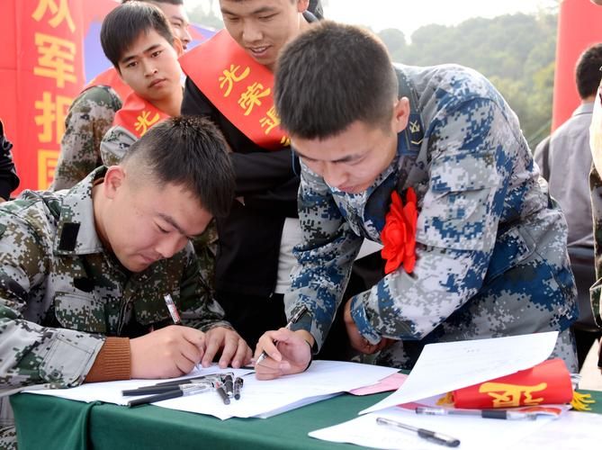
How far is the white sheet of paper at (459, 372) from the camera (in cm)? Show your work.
Opposite edges: (364, 409), (546, 359)
True size parallel to the image plane ~ 28.8 cm
Size in the image = sqrt((546 - 364)**2 + (409 - 359)**2) = 189 px
Focal length ~ 730 px
Distance = focal length * true size / size in the image = 730 * 28.8 / 189 = 111.2 cm
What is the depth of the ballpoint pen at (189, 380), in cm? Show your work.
Opposite edges: (156, 384), (233, 375)
True size parallel to the image plane ~ 14.2 cm
Size in the image = sqrt((233 - 156)**2 + (384 - 375)**2) = 78 px
Distance = focal length * true size / size in the image = 730 * 14.2 / 78 = 132.9 cm
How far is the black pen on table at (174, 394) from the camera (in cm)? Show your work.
Opposite edges: (127, 403), (209, 385)
True size parallel to the image plane ~ 13.9 cm
Size in the image = sqrt((209 - 127)**2 + (403 - 385)**2) = 84 px
Distance = focal length * true size / size in the image = 730 * 13.9 / 84 = 120.8 cm
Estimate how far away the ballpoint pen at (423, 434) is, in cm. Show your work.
Opposite edges: (376, 418), (459, 445)
True size parallel to the image plane ~ 11.4 cm
Size in the image = sqrt((459 - 376)**2 + (445 - 418)**2) = 87 px
Distance = focal length * true size / size in the image = 730 * 11.4 / 87 = 95.7 cm
